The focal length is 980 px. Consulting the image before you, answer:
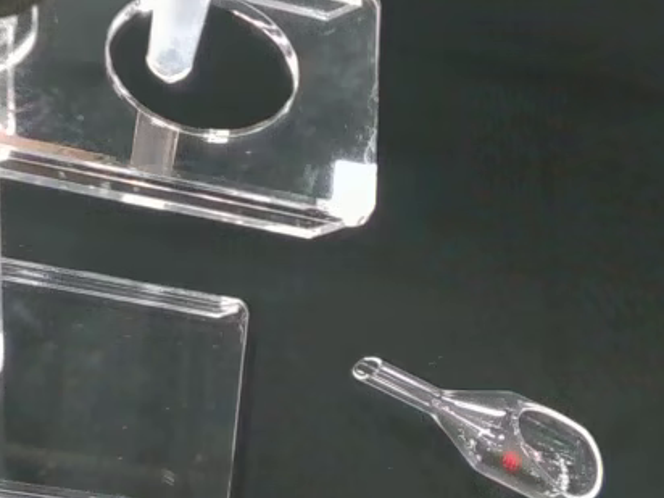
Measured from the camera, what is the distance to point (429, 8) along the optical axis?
558mm

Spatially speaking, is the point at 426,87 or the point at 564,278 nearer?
the point at 564,278

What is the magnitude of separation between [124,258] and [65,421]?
0.079 metres

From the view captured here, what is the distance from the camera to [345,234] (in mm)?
455

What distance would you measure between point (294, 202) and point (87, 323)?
0.201 m

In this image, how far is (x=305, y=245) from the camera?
446 mm

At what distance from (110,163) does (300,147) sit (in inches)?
1.74

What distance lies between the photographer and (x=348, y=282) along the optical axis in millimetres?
441

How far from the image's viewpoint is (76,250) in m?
0.412

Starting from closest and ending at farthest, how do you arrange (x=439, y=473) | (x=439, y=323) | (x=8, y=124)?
(x=8, y=124), (x=439, y=473), (x=439, y=323)

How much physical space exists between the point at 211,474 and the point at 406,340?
0.109 meters

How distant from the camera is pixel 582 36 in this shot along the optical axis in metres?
0.580

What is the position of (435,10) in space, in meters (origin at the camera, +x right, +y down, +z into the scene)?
(0.057, -0.133, 0.558)

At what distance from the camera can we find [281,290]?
42.9 centimetres

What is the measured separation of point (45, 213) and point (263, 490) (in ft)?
0.496

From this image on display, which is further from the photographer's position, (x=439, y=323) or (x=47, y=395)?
(x=439, y=323)

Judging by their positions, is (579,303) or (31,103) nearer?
(31,103)

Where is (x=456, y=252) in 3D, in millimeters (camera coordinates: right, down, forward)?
(59, 2, 468)

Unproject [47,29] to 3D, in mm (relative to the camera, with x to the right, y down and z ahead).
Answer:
(-66, -51, 226)

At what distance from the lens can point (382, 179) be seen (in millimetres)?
480

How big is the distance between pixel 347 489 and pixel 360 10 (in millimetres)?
202

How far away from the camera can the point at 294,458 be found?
1.272ft

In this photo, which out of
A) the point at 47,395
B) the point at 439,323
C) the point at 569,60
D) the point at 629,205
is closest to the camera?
the point at 47,395
